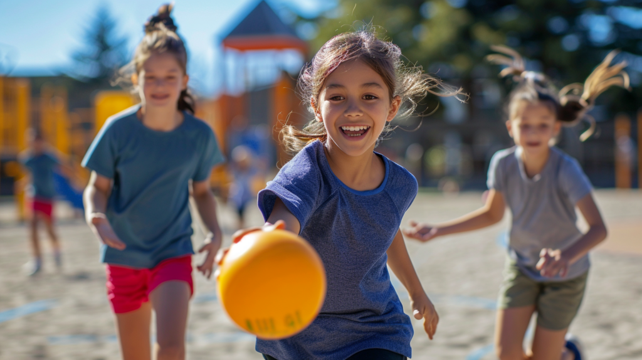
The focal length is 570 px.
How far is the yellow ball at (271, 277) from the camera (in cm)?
140.0
